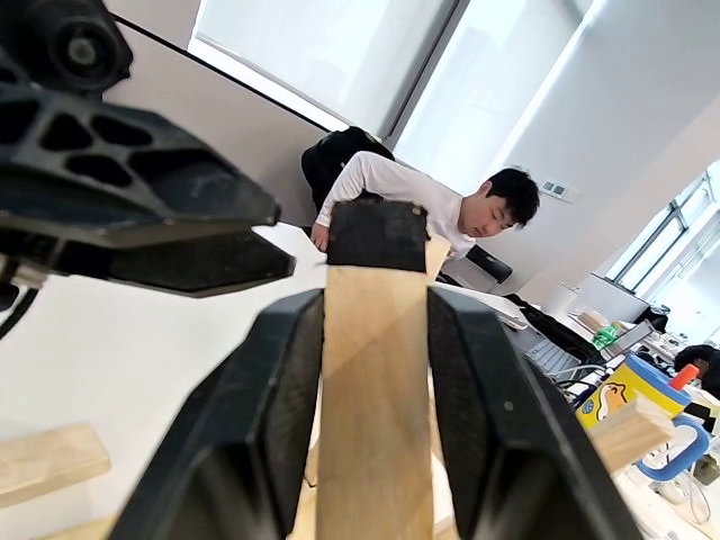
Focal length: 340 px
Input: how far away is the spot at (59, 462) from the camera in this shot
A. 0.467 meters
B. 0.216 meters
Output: B.
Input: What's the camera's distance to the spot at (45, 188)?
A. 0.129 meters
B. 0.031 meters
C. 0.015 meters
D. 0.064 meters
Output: D.
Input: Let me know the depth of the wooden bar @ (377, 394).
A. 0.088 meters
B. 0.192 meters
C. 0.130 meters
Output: A.
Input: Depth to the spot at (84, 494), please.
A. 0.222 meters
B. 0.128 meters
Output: A.
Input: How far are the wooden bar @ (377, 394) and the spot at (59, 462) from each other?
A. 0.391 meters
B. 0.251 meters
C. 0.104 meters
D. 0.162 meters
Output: B.
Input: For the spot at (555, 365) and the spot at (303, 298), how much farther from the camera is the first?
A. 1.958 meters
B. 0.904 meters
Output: B.
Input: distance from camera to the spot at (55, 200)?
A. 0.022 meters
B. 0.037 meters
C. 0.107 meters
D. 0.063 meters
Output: D.
